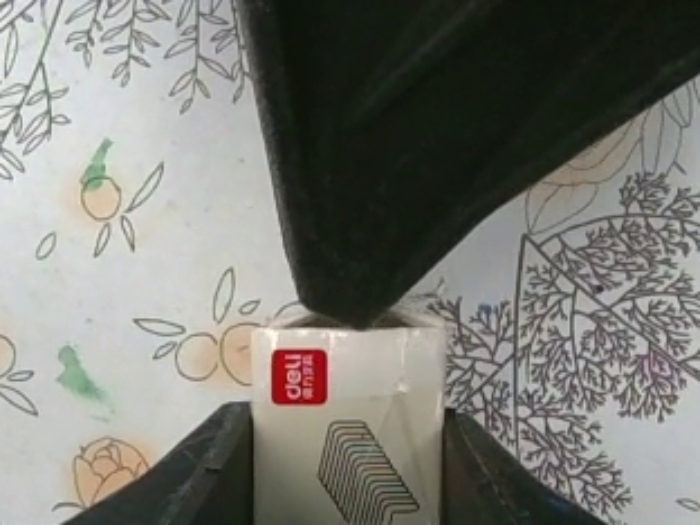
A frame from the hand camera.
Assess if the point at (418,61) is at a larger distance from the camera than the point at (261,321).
no

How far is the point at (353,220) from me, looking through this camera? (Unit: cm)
11.6 centimeters

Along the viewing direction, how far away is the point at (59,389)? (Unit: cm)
17.7 centimeters

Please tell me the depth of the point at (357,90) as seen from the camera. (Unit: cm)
10.4 centimeters

